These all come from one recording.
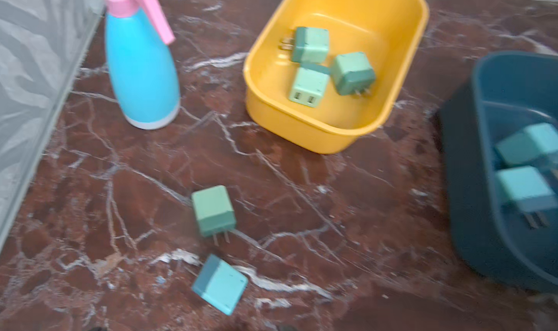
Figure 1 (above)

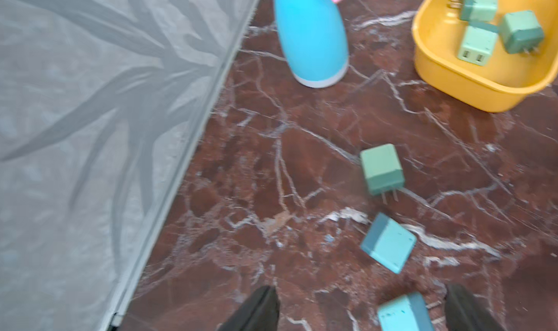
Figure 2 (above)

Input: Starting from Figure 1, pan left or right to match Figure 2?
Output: left
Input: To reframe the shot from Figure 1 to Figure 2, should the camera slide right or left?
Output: left
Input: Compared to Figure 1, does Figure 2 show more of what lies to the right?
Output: no
